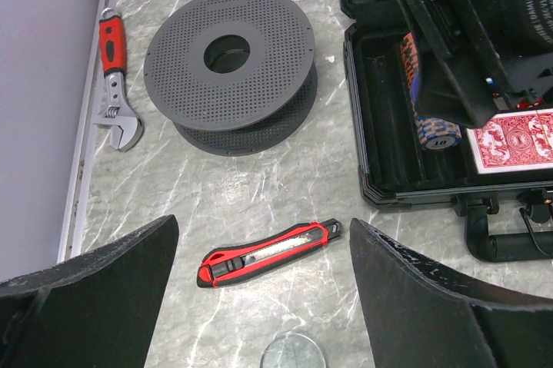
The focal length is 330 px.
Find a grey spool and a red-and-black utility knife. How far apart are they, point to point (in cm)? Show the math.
Grey spool: pixel (203, 91), depth ~ 36.2 cm
Red-and-black utility knife: pixel (232, 264), depth ~ 34.3 cm
Difference in the image plane ~ 18.7 cm
Depth difference = 36.2 - 34.3 = 1.9 cm
Distance = sqrt(difference in the image plane**2 + depth difference**2) = sqrt(18.7**2 + 1.9**2) = 18.8 cm
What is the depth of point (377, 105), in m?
0.385
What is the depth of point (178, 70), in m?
0.378
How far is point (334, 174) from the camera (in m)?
0.378
